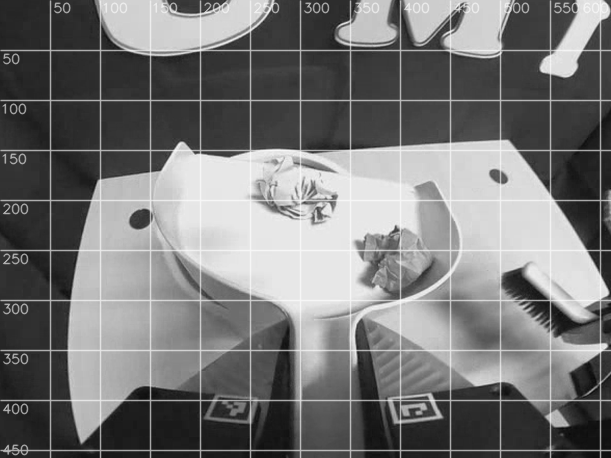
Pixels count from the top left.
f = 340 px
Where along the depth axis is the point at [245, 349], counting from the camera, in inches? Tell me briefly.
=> Around 4.6 in.
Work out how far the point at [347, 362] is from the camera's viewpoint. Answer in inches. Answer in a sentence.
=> That's 4.4 in.
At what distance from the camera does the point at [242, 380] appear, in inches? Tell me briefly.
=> Depth: 3.8 in.
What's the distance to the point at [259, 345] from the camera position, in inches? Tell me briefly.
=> Approximately 4.7 in.
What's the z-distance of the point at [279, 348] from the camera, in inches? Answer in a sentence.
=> It's about 4.6 in away.
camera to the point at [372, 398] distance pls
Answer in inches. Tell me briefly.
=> Roughly 3.5 in from the viewpoint.
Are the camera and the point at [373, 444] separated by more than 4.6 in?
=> no
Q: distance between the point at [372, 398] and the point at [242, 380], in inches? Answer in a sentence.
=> It's about 1.6 in.
